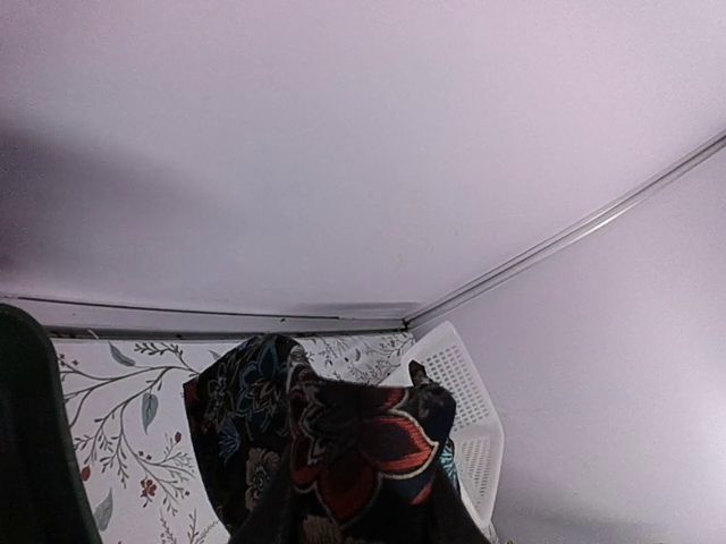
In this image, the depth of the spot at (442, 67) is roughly 191 mm.
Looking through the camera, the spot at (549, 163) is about 378 mm away.
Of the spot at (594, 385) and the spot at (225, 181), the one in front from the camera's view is the spot at (225, 181).
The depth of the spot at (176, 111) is 149 mm.
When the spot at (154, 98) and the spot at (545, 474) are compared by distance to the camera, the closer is the spot at (154, 98).
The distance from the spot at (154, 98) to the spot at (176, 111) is 13 mm.
